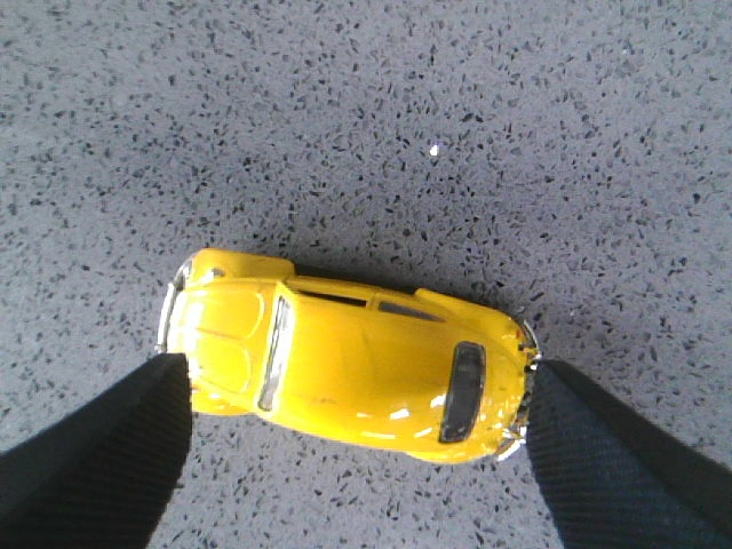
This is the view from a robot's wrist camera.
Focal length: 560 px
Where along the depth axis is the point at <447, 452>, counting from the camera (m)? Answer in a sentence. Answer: The camera sees the point at <447, 452> at a depth of 0.153 m.
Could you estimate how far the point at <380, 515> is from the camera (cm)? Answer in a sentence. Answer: The point at <380, 515> appears at a camera distance of 18.2 cm.
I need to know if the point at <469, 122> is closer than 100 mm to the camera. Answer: no
